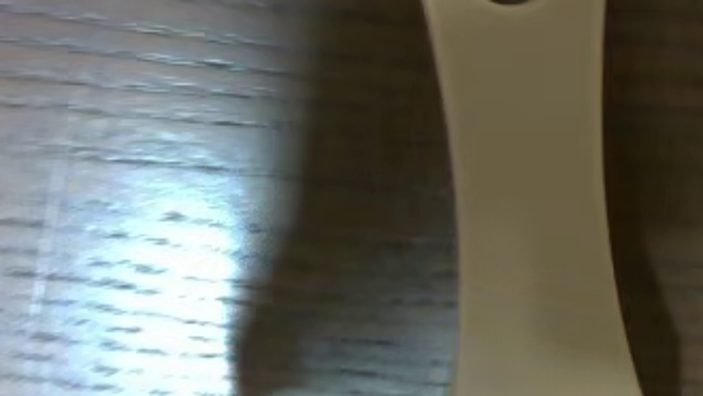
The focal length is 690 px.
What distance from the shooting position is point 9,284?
0.111 m

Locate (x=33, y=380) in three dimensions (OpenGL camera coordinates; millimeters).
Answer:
(-49, -29, -116)

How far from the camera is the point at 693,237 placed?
9.1 cm

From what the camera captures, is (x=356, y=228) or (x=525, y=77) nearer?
(x=525, y=77)

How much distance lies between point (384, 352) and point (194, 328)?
0.029 meters

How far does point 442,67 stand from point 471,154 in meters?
0.011

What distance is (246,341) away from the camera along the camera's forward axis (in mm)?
108

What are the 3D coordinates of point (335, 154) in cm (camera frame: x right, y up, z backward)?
(-0.2, 0.6, -9.6)

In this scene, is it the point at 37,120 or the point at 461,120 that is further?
the point at 37,120

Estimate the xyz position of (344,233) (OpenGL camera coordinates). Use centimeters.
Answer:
(-0.1, -0.5, -10.0)

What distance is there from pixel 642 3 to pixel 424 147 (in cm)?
3.3

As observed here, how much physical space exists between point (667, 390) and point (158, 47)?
8.8 centimetres

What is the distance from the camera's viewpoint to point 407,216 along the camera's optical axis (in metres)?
0.097

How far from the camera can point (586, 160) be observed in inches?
3.13

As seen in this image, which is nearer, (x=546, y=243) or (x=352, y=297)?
(x=546, y=243)

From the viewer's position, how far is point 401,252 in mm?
99

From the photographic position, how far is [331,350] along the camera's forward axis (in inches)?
4.16

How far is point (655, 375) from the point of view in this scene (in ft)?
0.322

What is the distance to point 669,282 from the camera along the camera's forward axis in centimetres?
9.3

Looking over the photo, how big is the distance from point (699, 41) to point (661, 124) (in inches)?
0.45
